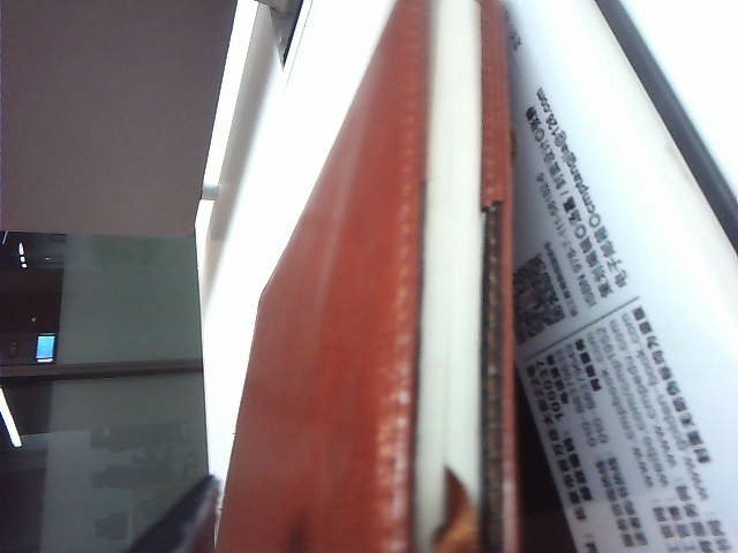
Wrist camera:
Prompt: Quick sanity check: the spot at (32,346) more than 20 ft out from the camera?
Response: No.

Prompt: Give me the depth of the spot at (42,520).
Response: 7.9 ft or so.

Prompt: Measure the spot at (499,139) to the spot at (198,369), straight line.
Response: Around 9.8 ft.

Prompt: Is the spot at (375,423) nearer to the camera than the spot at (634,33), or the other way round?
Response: Going with the spot at (375,423).

